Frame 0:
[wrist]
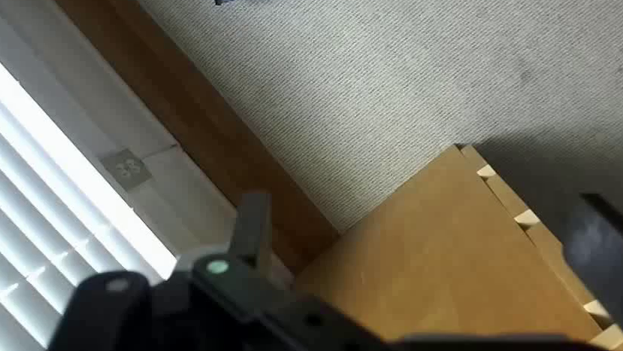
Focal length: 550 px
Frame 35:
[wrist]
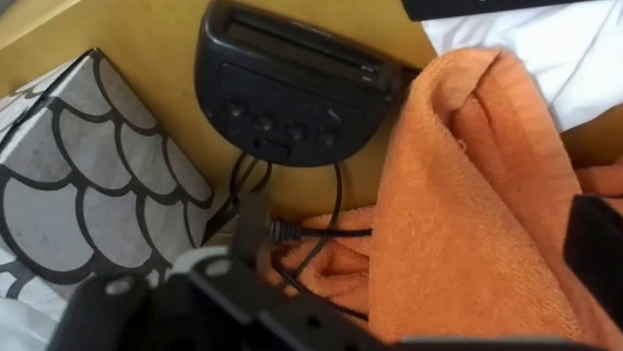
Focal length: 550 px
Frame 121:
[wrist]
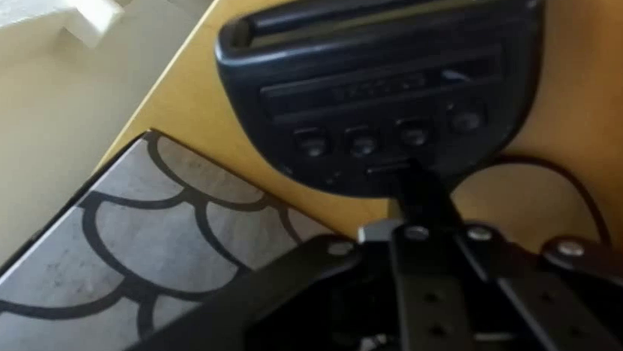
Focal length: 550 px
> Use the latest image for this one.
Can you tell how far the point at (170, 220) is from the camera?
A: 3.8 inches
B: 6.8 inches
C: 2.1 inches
B: 6.8 inches
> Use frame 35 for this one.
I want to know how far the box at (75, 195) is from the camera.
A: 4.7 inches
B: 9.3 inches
B: 9.3 inches
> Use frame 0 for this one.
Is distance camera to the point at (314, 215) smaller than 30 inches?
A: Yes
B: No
B: No
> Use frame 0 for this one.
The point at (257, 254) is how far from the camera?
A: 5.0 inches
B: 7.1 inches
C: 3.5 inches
A: 5.0 inches
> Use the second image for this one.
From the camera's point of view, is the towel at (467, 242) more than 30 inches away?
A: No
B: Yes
A: No
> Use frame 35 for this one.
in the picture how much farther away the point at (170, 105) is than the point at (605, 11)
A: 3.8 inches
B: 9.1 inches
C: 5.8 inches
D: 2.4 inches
D: 2.4 inches
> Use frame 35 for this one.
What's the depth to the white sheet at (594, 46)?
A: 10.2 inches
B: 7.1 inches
A: 10.2 inches
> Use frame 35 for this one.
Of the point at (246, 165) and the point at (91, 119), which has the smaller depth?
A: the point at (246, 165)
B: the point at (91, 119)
B: the point at (91, 119)
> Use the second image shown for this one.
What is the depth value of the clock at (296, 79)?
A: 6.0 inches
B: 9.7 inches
B: 9.7 inches
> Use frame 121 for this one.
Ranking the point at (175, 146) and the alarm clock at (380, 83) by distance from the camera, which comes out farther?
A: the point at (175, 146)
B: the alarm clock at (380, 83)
A: the point at (175, 146)
